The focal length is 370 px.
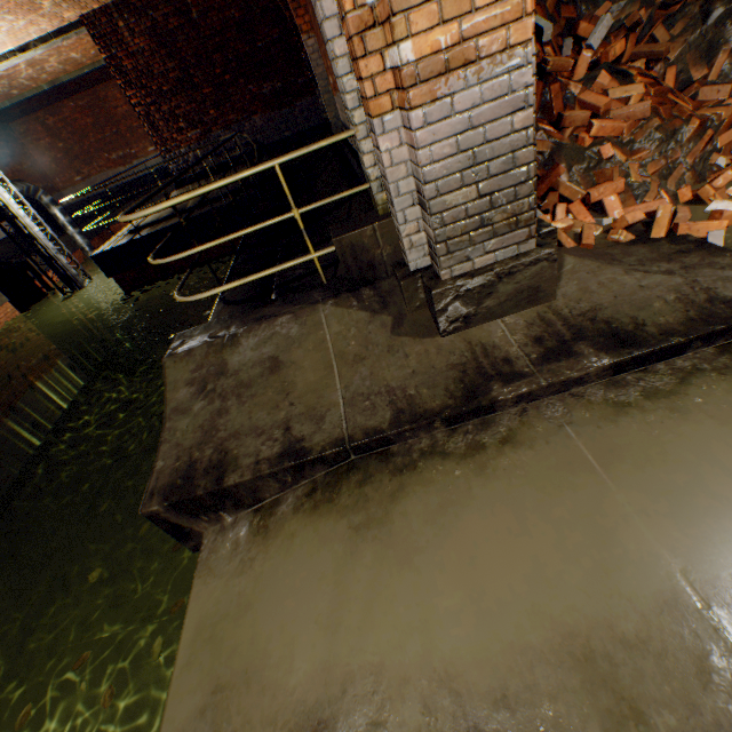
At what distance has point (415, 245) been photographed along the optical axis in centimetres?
266

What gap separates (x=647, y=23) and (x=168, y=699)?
281 inches

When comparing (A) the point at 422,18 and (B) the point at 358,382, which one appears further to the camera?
(B) the point at 358,382

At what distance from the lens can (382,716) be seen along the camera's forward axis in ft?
4.61

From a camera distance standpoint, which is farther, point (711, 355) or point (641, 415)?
point (711, 355)

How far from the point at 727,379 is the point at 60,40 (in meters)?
14.5

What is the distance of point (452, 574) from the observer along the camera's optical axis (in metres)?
1.69

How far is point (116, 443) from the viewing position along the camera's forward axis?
39.1 feet

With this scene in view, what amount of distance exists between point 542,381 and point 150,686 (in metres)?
8.56

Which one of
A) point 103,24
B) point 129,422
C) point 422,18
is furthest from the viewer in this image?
point 129,422

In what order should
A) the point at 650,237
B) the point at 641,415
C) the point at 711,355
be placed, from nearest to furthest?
the point at 641,415, the point at 711,355, the point at 650,237

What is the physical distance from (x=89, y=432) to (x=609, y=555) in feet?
49.3

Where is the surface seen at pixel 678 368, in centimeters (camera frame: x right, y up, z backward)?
(182, -2, -213)

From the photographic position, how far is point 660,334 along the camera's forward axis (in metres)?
2.20

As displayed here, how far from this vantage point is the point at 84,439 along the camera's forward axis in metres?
12.1

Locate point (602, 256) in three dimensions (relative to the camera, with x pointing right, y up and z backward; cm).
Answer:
(183, 85, -283)

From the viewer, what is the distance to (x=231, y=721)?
1687 millimetres

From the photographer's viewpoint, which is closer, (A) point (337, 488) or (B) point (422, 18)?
(B) point (422, 18)

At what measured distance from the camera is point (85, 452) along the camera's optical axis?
11742 millimetres

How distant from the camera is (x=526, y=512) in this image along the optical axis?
1794 millimetres

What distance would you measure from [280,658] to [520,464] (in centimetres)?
154

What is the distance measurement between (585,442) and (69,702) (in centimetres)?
992

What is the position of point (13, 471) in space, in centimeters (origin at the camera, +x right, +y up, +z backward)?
(-1030, -309, -1069)
